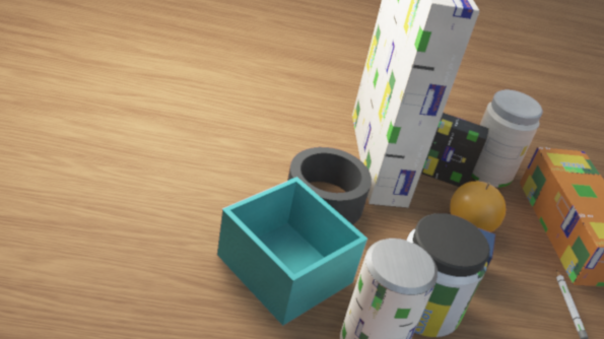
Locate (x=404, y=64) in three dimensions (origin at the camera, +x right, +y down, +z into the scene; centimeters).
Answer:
(11.6, -11.9, 69.9)

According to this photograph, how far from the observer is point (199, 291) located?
64.6 cm

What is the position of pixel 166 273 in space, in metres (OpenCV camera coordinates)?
(-0.139, 0.107, 0.658)

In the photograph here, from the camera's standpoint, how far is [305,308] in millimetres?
641

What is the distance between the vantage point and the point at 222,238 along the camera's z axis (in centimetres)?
66.6

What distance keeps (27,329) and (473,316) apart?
0.445m

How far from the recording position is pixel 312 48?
1101 millimetres

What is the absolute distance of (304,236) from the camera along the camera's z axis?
0.724 m

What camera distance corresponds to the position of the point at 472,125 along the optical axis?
0.820 m

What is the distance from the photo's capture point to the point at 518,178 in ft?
2.944

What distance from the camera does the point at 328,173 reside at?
0.806m

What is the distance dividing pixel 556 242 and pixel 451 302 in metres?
0.254

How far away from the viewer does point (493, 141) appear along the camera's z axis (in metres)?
0.823

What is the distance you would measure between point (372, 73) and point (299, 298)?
36.1 cm

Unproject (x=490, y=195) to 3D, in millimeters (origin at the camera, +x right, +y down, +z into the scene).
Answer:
(230, 31, 750)
